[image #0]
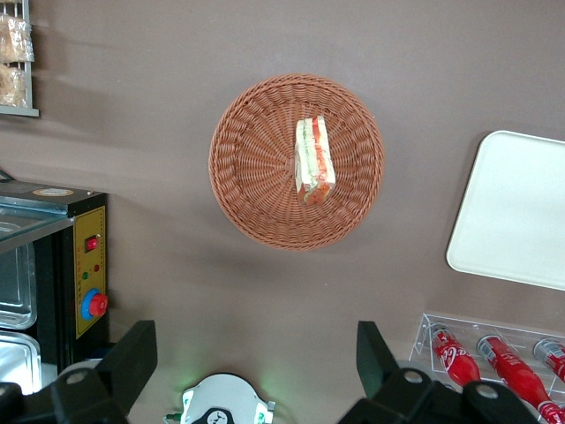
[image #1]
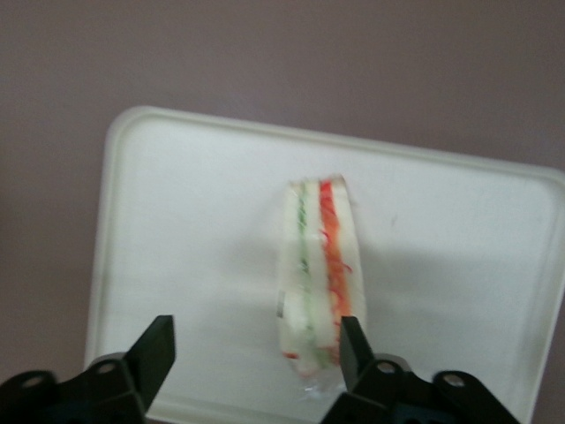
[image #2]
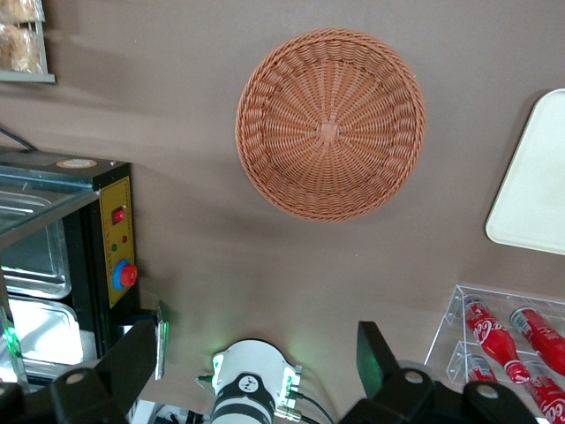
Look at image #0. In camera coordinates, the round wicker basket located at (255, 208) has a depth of 25 in.
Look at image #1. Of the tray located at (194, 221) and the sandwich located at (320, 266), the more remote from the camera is the tray.
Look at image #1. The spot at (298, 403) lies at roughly 12 in from the camera.
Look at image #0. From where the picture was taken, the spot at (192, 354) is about 29 in away.
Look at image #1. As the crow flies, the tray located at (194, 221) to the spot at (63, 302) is 6 in.
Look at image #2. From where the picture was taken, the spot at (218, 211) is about 26 in away.
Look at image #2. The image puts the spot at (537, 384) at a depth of 23 in.
